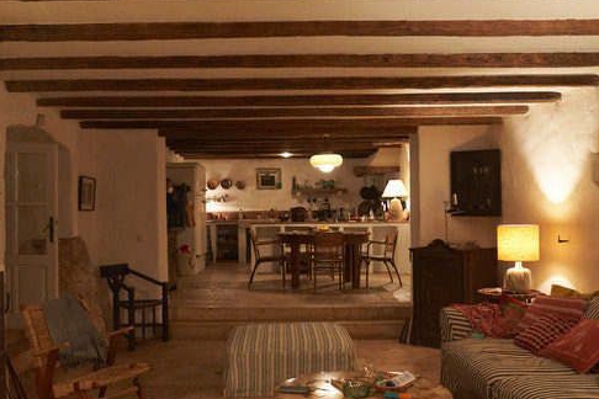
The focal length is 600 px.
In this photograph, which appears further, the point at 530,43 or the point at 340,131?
the point at 340,131

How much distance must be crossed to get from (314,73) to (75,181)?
3314 mm

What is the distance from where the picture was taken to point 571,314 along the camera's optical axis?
176 inches

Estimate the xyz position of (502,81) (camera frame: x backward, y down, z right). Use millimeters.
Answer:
(-5248, -1019, 1752)

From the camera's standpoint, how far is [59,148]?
660 centimetres

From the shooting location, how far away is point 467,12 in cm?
361

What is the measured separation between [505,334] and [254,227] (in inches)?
247

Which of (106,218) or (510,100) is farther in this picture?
(106,218)

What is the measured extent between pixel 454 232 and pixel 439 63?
3633 mm

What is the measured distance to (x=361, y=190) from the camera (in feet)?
43.9

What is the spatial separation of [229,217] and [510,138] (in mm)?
7943

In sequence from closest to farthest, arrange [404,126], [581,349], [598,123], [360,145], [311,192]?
[581,349] < [598,123] < [404,126] < [360,145] < [311,192]

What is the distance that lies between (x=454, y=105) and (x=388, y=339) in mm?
2821

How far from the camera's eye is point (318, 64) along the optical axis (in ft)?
14.6

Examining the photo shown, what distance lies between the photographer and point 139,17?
11.8ft

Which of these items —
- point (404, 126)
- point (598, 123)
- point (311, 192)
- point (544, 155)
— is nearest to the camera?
point (598, 123)

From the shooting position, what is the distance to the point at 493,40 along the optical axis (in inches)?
169

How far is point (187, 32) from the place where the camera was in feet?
11.8

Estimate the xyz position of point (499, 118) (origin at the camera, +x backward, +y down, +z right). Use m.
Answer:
(-7.25, -0.97, 2.39)

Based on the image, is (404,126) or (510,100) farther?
(404,126)

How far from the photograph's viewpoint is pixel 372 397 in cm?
346

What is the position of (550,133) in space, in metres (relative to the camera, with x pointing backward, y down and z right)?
(-6.07, -0.66, 2.50)

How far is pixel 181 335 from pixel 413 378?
13.4ft
